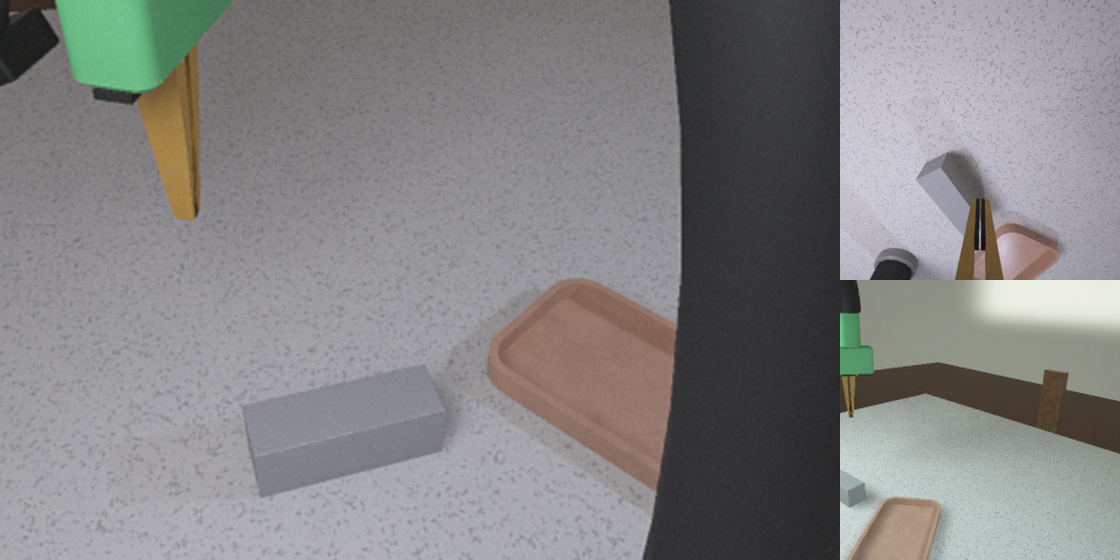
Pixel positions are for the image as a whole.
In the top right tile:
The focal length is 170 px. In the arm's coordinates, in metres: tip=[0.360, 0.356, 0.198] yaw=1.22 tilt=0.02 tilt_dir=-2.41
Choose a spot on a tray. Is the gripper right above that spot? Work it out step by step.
Tray: pixel (1019, 254)
Where the gripper would land: (983, 126)
Error right in the picture ≈ 0.081 m
Error up in the picture ≈ -0.278 m
Picture right, in the arm's axes = (cos(yaw), sin(yaw)) = (cos(1.22), sin(1.22)) = (0.344, 0.939)
Picture up, in the arm's axes = (-sin(yaw), cos(yaw)) = (-0.939, 0.344)
Move = error right · picture right + error up · picture up = 0.081 · (0.344, 0.939) + (-0.278) · (-0.939, 0.344) = (0.289, -0.020) m
New position = tip + move = (0.360, 0.356) + (0.289, -0.020) = (0.649, 0.336) m
Distance to move = √(0.289² + (-0.020)²) = 0.290 m
Lined up (within 0.02 m)? 0.290 ≥ 0.02, so no
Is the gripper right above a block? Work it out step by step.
Block: pixel (948, 189)
Where the gripper would land: (983, 126)
Error right in the picture ≈ -0.047 m
Error up in the picture ≈ -0.079 m
Picture right, in the arm's axes = (cos(yaw), sin(yaw)) = (cos(1.22), sin(1.22)) = (0.344, 0.939)
Picture up, in the arm's axes = (-sin(yaw), cos(yaw)) = (-0.939, 0.344)
Move = error right · picture right + error up · picture up = -0.047 · (0.344, 0.939) + (-0.079) · (-0.939, 0.344) = (0.058, -0.071) m
New position = tip + move = (0.360, 0.356) + (0.058, -0.071) = (0.418, 0.285) m
Distance to move = √(0.058² + (-0.071)²) = 0.092 m
Lined up (within 0.02 m)? 0.092 ≥ 0.02, so no
